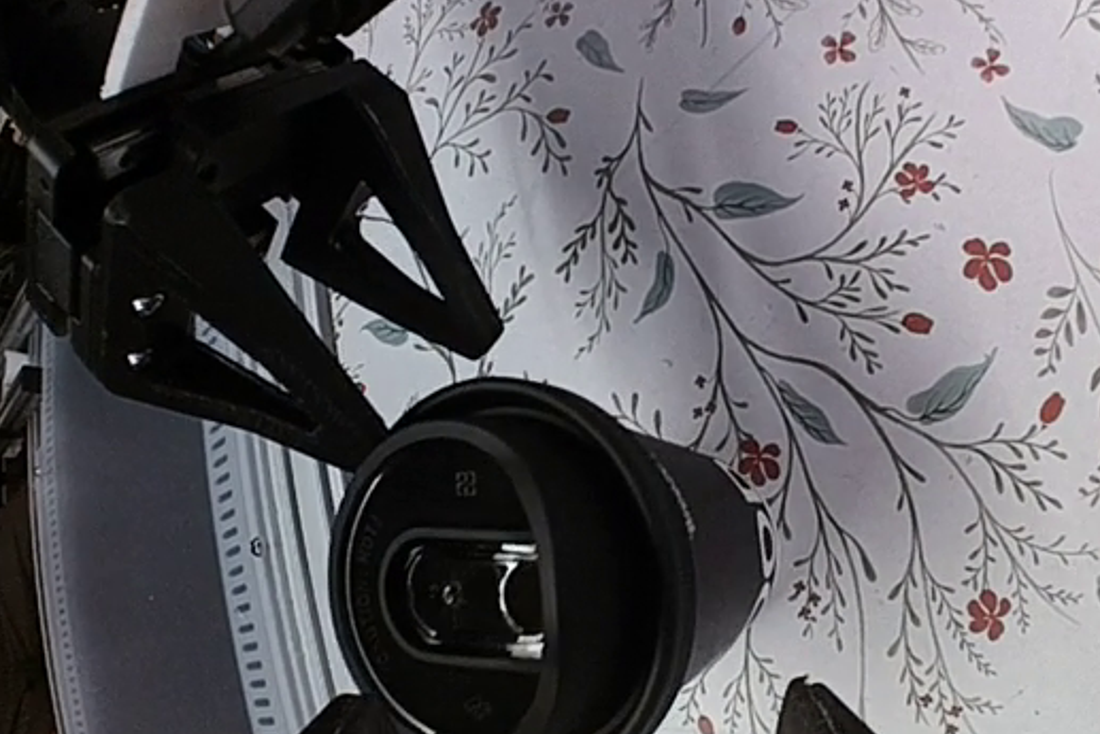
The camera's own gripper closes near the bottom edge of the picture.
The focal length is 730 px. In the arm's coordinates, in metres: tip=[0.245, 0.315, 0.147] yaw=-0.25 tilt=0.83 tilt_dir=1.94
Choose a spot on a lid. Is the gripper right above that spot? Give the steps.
Lid: pixel (547, 586)
Where the gripper would land: (687, 672)
Offset right in the image ≈ -0.014 m
Offset up in the image ≈ 0.019 m
Image right, in the arm's axes = (cos(yaw), sin(yaw)) = (cos(-0.25), sin(-0.25)) = (0.969, -0.247)
Image up, in the arm's axes = (-sin(yaw), cos(yaw)) = (0.247, 0.969)
Move = offset right × image right + offset up × image up = -0.014 × (0.969, -0.247) + 0.019 × (0.247, 0.969) = (-0.009, 0.022) m
Target = tip + move = (0.245, 0.315) + (-0.009, 0.022) = (0.236, 0.337) m
Length of the move = √((-0.009)² + 0.022²) = 0.024 m
Lined up (within 0.02 m)? 0.024 ≥ 0.02, so no
